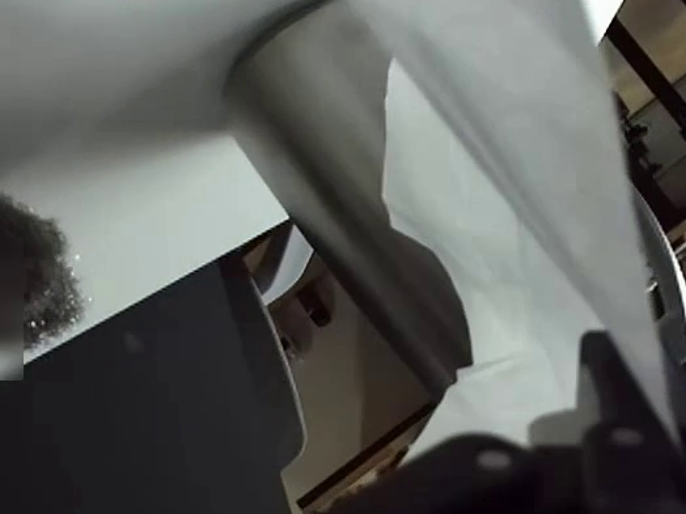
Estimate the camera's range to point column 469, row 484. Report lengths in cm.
I'd estimate 11.3 cm.
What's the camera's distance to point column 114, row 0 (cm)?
Maybe 35.3 cm.
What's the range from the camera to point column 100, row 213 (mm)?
The depth is 480 mm.
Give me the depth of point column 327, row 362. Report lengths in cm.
Somewhere near 317.9 cm.
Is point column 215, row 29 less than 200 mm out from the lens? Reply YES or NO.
NO.
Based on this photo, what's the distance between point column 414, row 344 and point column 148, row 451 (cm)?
It comes to 37.7 cm.
